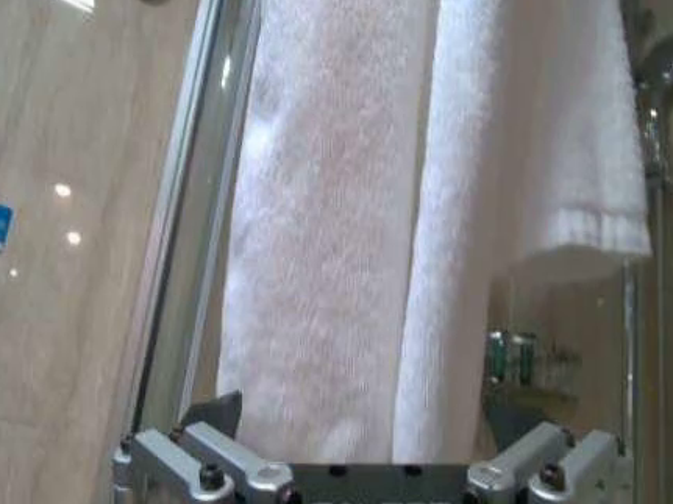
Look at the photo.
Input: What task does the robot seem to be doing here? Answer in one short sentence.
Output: It seems to be handling a white towel, perhaps to pick it up or straighten it.
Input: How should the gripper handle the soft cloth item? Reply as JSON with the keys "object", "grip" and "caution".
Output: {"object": "white towel", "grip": "pinch a fold of the fabric between the jaws", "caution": "move slowly so the cloth doesn't snag on nearby edges"}
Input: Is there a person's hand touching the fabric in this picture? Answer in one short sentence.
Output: No, no hand can be seen touching the fabric.
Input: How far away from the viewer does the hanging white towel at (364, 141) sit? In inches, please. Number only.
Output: 11.0
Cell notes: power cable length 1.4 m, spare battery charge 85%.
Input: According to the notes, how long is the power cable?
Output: 1.4 m
